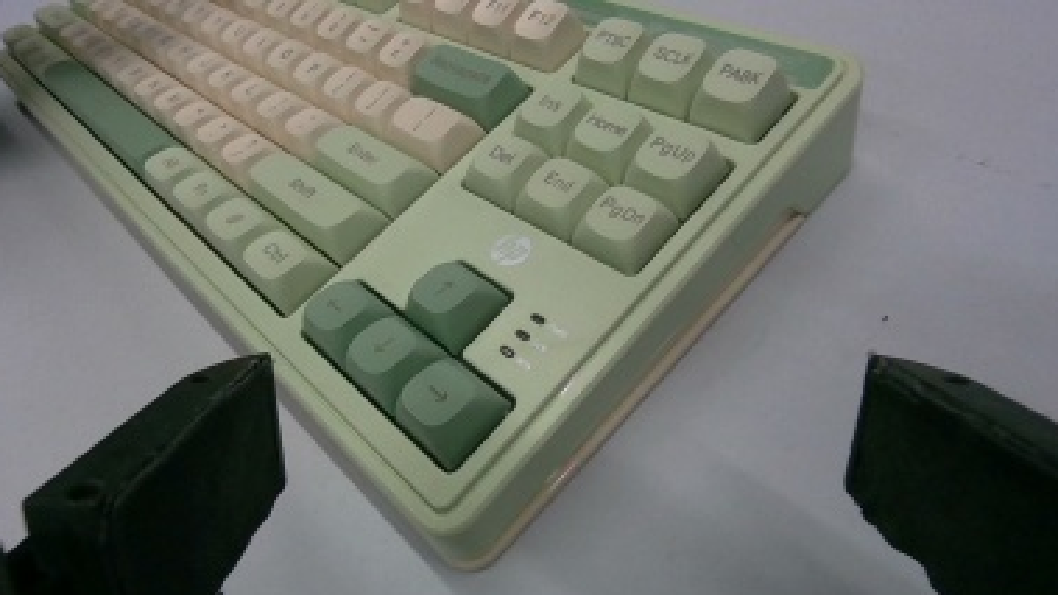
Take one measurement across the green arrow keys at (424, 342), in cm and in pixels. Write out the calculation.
Physical size ≈ 3.7 cm
Opposite edges: (369, 398), (488, 279)
Apparent size = √((488 - 369)² + (398 - 279)²) = 168 px
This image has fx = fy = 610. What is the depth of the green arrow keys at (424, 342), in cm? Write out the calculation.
Distance = focal length · physical size / apparent size = 610 · 3.7 / 168 = 13.4 cm
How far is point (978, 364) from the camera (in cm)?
13.1
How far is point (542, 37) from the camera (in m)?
0.173
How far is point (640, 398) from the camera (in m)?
0.140
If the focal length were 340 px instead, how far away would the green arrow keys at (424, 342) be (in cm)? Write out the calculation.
Distance = focal length · physical size / apparent size = 340 · 3.7 / 168 = 7.5 cm
